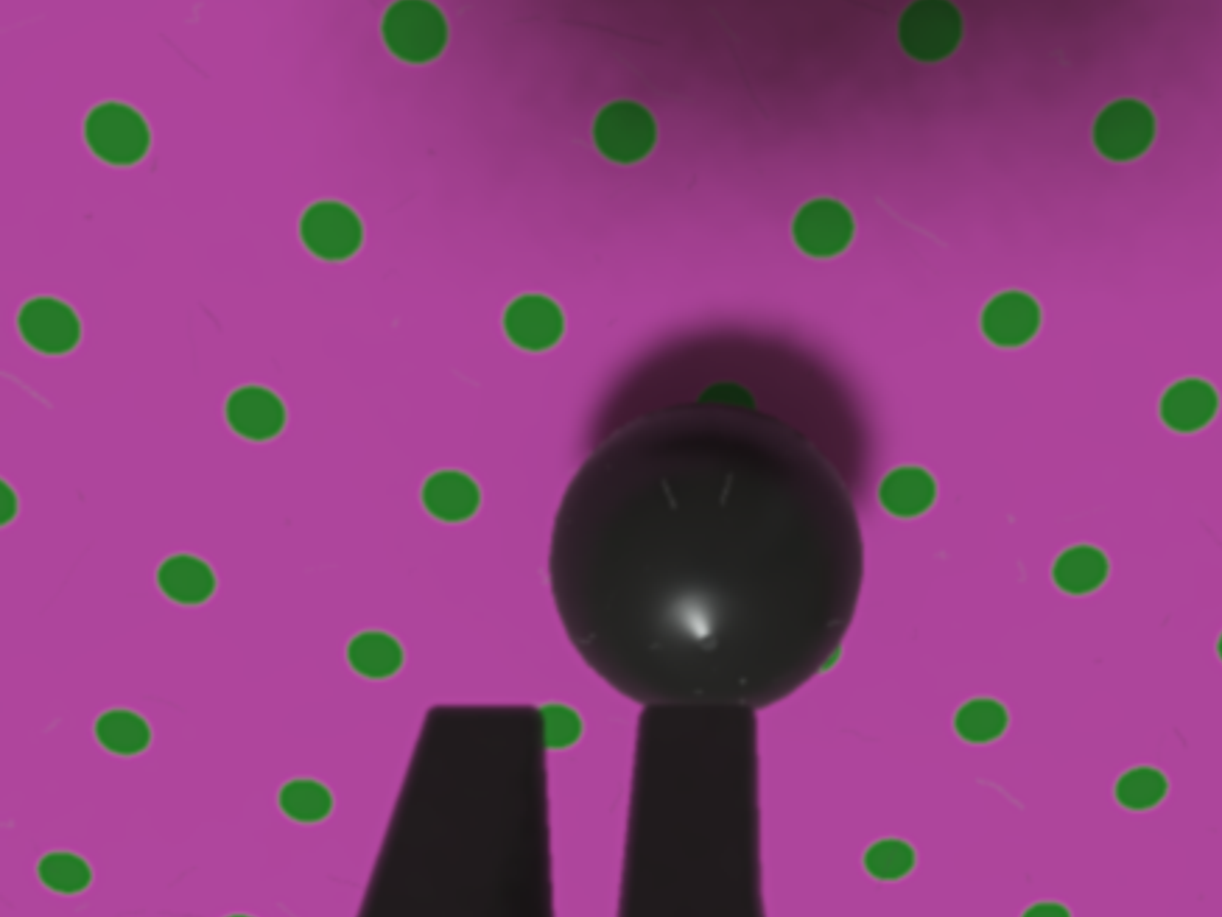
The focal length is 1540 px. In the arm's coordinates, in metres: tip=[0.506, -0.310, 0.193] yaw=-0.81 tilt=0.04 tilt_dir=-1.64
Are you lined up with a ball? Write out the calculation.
Ball: pixel (706, 557)
Spot straight below the gripper: (643, 309)
Gap right in the image: about 0.008 m
Gap up in the image: about -0.017 m
Image right, in the arm's axes = (cos(yaw), sin(yaw)) = (cos(-0.81), sin(-0.81)) = (0.689, -0.724)
Image up, in the arm's axes = (-sin(yaw), cos(yaw)) = (0.724, 0.689)
Move = gap right * image right + gap up * image up = 0.008 * (0.689, -0.724) + (-0.017) * (0.724, 0.689) = (-0.007, -0.018) m
New position = tip + move = (0.506, -0.310) + (-0.007, -0.018) = (0.499, -0.328) m
Distance to move = sqrt((-0.007)^2 + (-0.018)^2) = 0.019 m
Lined up (within 0.02 m)? 0.019 < 0.02, so yes
